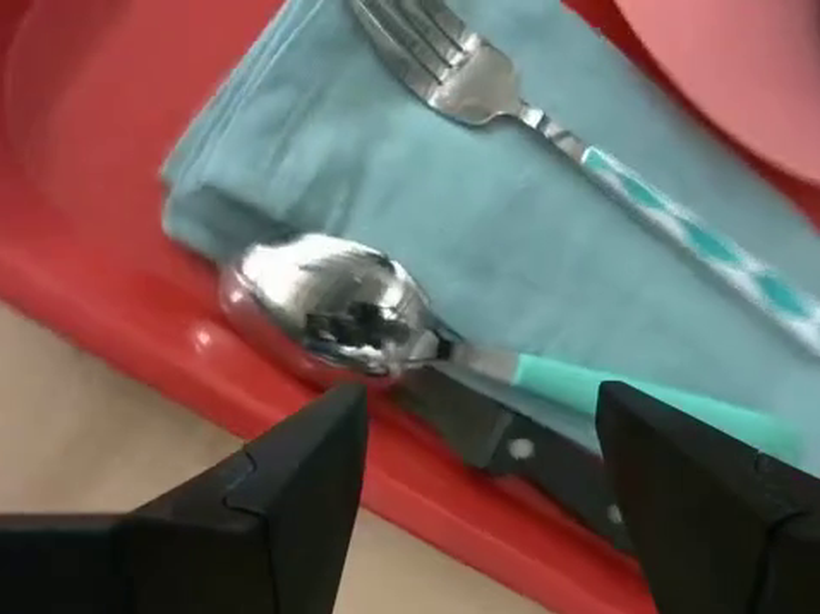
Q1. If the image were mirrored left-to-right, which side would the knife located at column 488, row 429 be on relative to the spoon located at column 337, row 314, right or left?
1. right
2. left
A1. 2

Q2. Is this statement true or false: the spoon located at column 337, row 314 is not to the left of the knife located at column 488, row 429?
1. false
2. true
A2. 1

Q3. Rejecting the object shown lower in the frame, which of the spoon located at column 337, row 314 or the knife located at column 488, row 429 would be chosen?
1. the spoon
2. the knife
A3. 1

